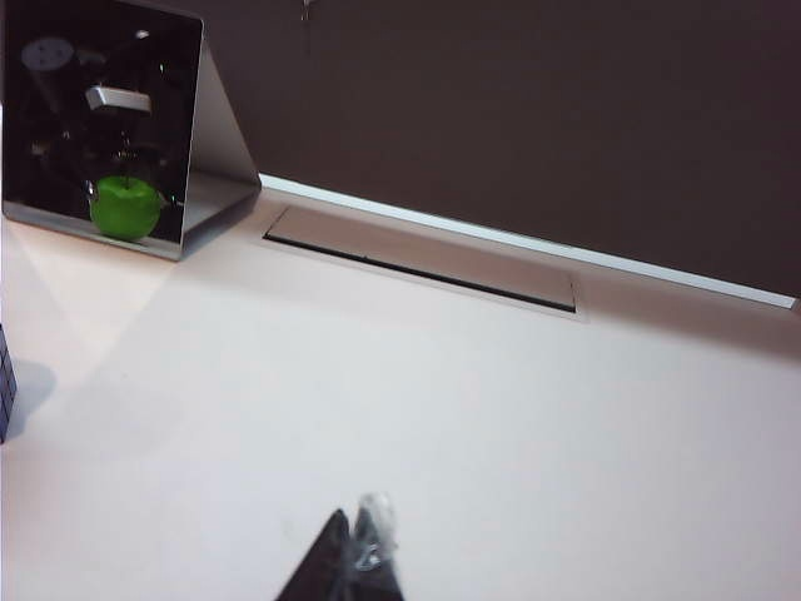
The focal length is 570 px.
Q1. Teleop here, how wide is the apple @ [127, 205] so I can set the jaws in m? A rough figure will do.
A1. Approx. 0.07 meters.

